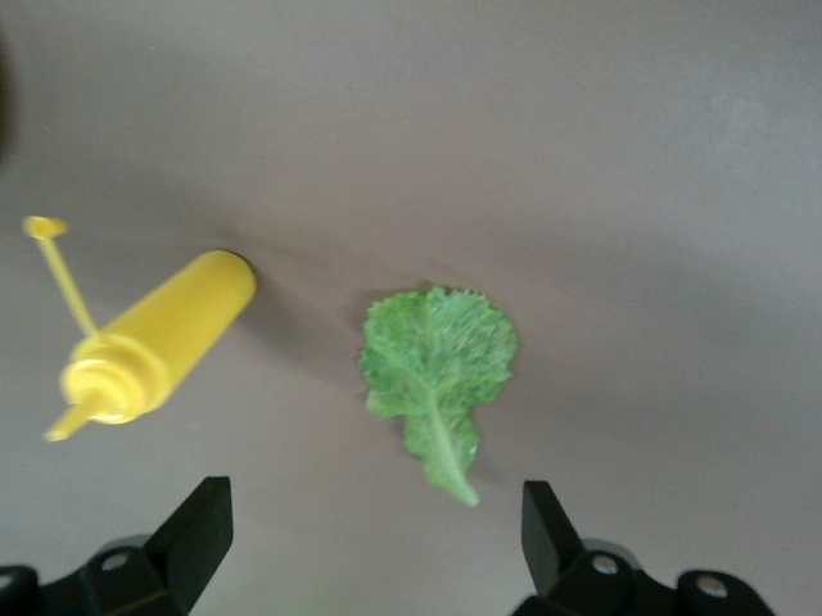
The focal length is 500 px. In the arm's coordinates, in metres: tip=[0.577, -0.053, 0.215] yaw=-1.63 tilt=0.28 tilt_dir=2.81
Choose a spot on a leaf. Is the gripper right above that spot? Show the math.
Leaf: pixel (441, 347)
Where the gripper would land: (418, 281)
Offset right in the picture ≈ 0.018 m
Offset up in the picture ≈ -0.044 m
Picture right, in the arm's axes = (cos(yaw), sin(yaw)) = (cos(-1.63), sin(-1.63)) = (-0.059, -0.998)
Picture up, in the arm's axes = (-sin(yaw), cos(yaw)) = (0.998, -0.059)
Move = offset right * picture right + offset up * picture up = 0.018 * (-0.059, -0.998) + (-0.044) * (0.998, -0.059) = (-0.045, -0.015) m
New position = tip + move = (0.577, -0.053) + (-0.045, -0.015) = (0.532, -0.068) m
Length of the move = sqrt((-0.045)^2 + (-0.015)^2) = 0.047 m
Lined up (within 0.02 m)? 0.047 >= 0.02, so no
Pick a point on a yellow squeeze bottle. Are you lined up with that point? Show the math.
Yellow squeeze bottle: pixel (130, 365)
Where the gripper would land: (418, 281)
Offset right in the picture ≈ -0.129 m
Offset up in the picture ≈ 0.004 m
Picture right, in the arm's axes = (cos(yaw), sin(yaw)) = (cos(-1.63), sin(-1.63)) = (-0.059, -0.998)
Picture up, in the arm's axes = (-sin(yaw), cos(yaw)) = (0.998, -0.059)
Move = offset right * picture right + offset up * picture up = -0.129 * (-0.059, -0.998) + 0.004 * (0.998, -0.059) = (0.012, 0.129) m
New position = tip + move = (0.577, -0.053) + (0.012, 0.129) = (0.589, 0.076) m
Length of the move = sqrt(0.012^2 + 0.129^2) = 0.130 m
Lined up (within 0.02 m)? 0.130 >= 0.02, so no
